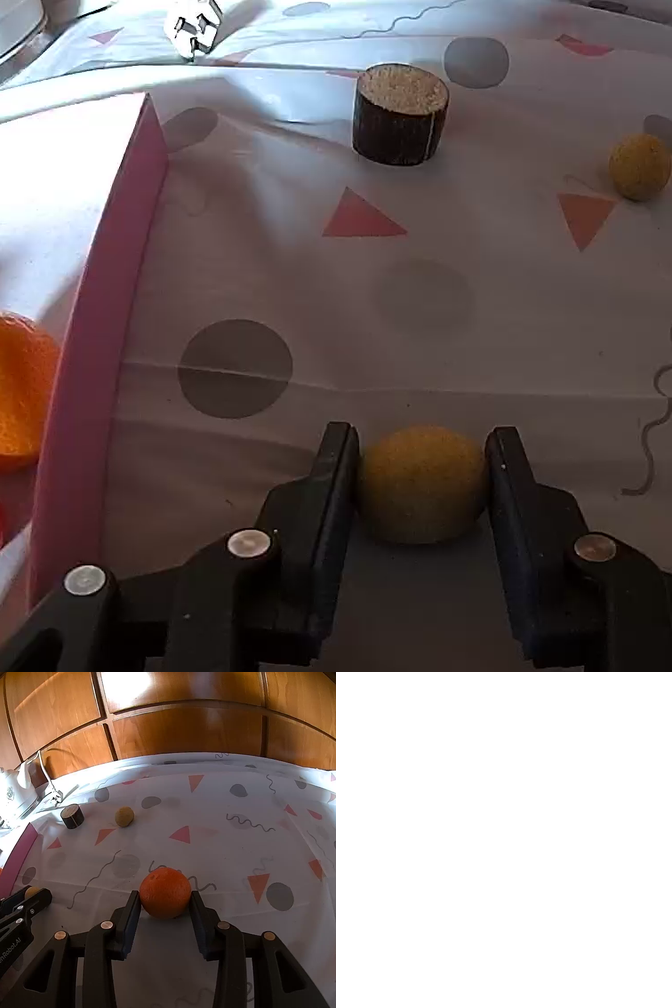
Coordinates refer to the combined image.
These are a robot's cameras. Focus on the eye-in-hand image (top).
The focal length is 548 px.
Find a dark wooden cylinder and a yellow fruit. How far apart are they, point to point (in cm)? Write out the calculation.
Dark wooden cylinder: pixel (402, 112), depth ~ 18.4 cm
Yellow fruit: pixel (421, 484), depth ~ 10.1 cm
Difference across the image ~ 10.1 cm
Depth difference = 18.4 - 10.1 = 8.3 cm
Straight-line distance = sqrt(difference across the image**2 + depth difference**2) = sqrt(10.1**2 + 8.3**2) = 13.1 cm
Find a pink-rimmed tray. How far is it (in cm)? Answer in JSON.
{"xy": [104, 301], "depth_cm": 12.2}
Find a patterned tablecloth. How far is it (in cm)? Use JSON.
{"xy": [513, 283], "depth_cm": 16.6}
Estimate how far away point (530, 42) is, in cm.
24.0
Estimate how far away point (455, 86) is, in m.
0.242
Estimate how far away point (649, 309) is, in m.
0.164
